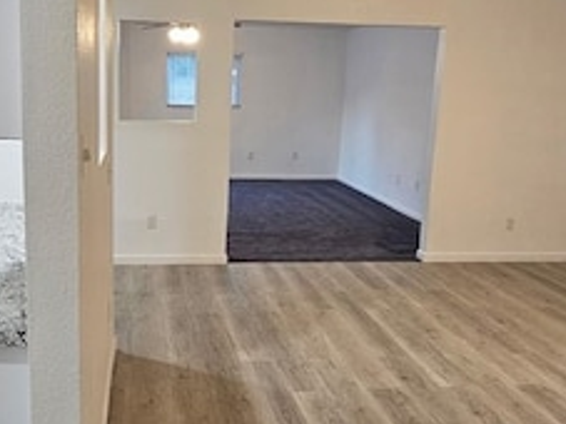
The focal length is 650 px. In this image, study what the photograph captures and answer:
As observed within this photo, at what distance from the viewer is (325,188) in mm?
9435

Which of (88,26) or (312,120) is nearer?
(88,26)

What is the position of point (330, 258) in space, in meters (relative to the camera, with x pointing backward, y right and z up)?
(-5.71, 0.38, -0.40)

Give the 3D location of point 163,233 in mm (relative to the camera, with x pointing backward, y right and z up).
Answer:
(-5239, -1000, -175)

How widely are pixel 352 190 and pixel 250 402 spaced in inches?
256

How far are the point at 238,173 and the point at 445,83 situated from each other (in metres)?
4.88

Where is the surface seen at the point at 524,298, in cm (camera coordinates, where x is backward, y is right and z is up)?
(-488, 169, -62)

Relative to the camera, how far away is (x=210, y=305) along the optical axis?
169 inches

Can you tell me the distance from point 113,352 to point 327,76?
739cm

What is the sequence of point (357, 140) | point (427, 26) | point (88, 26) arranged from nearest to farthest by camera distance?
1. point (88, 26)
2. point (427, 26)
3. point (357, 140)

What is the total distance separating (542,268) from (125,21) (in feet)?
13.0

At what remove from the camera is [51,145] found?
1327 mm

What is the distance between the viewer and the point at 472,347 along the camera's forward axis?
3869mm

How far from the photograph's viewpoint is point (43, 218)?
1.35m

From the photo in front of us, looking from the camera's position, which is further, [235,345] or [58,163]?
[235,345]

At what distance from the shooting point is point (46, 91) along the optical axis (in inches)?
51.3

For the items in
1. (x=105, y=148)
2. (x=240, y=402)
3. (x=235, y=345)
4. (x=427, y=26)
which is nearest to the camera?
(x=105, y=148)

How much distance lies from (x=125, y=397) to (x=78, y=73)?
200 centimetres

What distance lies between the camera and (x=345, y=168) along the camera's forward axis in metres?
9.95

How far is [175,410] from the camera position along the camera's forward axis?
114 inches

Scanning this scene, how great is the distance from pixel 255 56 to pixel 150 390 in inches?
289

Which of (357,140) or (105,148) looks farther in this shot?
(357,140)

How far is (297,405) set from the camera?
303 cm
